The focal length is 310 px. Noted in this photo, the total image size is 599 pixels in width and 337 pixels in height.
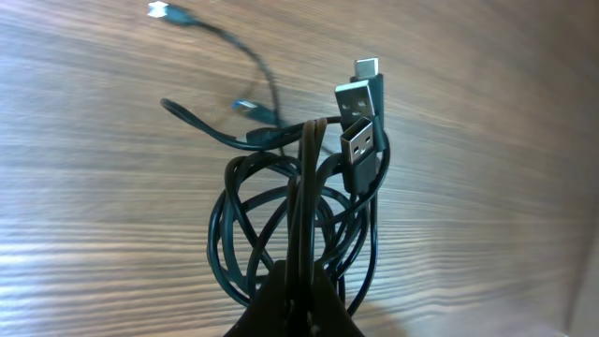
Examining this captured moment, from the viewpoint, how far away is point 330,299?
6.8 cm

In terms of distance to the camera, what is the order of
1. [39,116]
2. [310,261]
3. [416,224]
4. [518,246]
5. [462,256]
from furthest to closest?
[518,246], [462,256], [416,224], [39,116], [310,261]

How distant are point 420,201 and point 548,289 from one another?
492mm

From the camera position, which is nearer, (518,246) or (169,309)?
(169,309)

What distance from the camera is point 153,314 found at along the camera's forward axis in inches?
9.63

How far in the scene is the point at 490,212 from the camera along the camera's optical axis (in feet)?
1.50

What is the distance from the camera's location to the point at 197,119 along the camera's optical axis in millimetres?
227

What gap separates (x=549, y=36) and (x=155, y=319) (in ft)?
1.99

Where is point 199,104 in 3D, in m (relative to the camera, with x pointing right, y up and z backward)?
(-0.076, 0.049, -0.230)

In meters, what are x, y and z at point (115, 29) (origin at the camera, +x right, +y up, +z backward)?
(-0.120, 0.091, -0.196)

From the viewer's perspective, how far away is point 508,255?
51.0 cm

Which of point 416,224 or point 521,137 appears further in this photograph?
point 521,137

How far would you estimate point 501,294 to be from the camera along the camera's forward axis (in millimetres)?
526

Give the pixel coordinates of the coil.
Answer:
(280,229)

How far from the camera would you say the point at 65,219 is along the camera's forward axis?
204 mm

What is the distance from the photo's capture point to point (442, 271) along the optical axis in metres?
0.43

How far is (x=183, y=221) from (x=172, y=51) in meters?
0.13

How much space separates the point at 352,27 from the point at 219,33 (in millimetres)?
125
